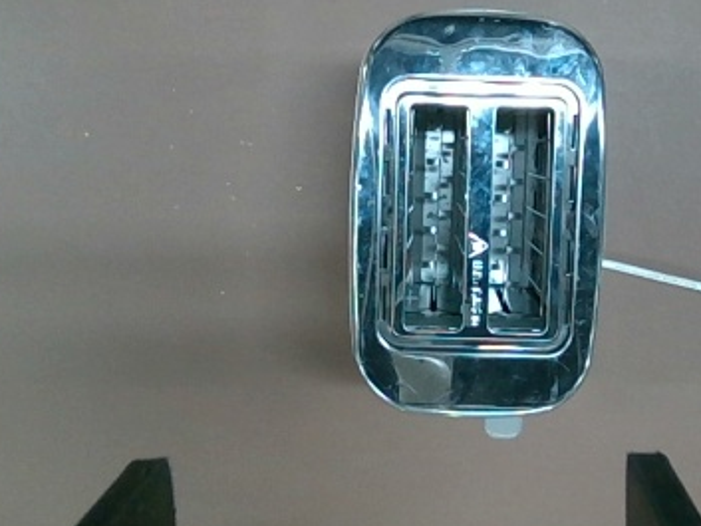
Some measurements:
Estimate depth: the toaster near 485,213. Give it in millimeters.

Roughly 469 millimeters from the viewpoint.

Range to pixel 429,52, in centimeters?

44.0 centimeters from the camera.

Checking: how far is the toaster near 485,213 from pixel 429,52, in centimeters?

Roughly 10.4 centimeters.

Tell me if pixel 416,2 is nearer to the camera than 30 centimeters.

no

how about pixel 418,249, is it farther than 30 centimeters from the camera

yes

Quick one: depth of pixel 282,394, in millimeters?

I'd estimate 674 millimeters.

